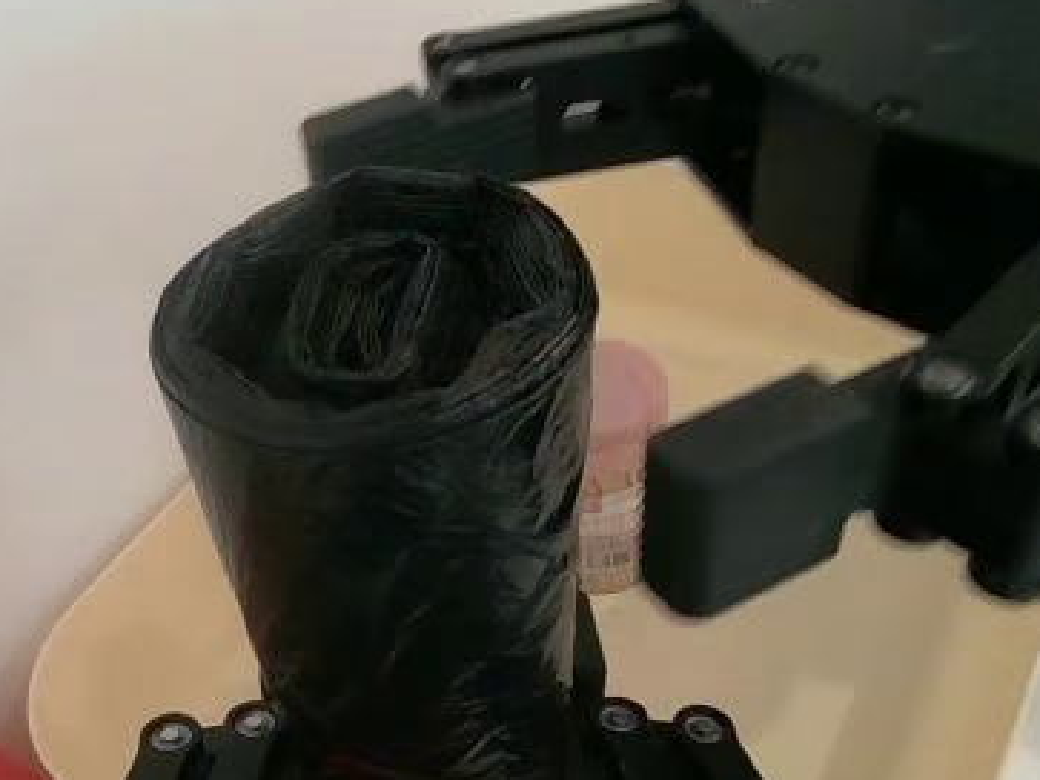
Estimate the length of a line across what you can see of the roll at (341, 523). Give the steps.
Physical span ≈ 4.0 cm
Endpoints: (210, 523), (577, 523)
Apparent span = 577 - 210 = 367 px
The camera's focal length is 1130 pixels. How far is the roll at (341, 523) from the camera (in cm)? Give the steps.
Distance = focal length * physical span / apparent span = 1130 * 4.0 / 367 = 12.3 cm
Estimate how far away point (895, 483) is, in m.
0.101
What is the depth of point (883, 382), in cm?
9.5
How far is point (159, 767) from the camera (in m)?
0.148
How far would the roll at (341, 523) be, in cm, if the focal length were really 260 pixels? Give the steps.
Distance = focal length * physical span / apparent span = 260 * 4.0 / 367 = 2.8 cm
